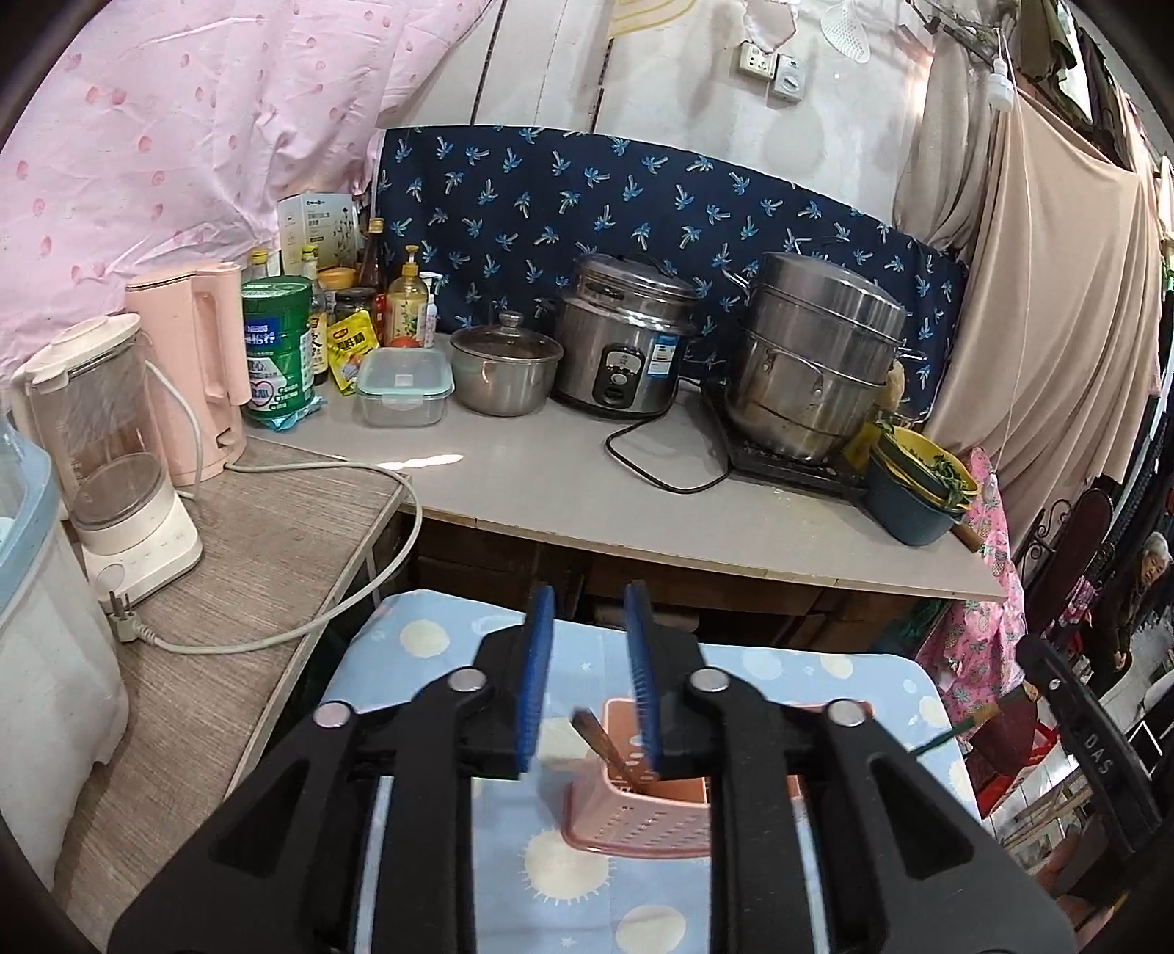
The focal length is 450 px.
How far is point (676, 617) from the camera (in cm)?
73.7
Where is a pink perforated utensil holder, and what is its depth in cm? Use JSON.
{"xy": [605, 816], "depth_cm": 20.5}
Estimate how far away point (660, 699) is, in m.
0.075
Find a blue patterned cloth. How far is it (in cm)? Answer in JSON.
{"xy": [499, 207], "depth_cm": 83.9}
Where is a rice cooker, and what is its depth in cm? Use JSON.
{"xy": [625, 329], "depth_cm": 68.9}
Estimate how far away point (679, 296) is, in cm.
69.3
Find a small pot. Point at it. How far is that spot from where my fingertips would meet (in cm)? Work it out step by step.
Where the fingertips would meet: pixel (587, 593), depth ≈ 13.1 cm
Small pot: pixel (503, 365), depth ≈ 66.7 cm
Forward = object depth − fingertip depth = 66.7 − 13.1 = 53.6 cm
Right of the fingertips ≈ -12.9 cm
Down from the fingertips ≈ -20.3 cm
Total distance = √(forward² + right² + down²) = √(53.6² + (-12.9)² + (-20.3)²) = 58.7 cm
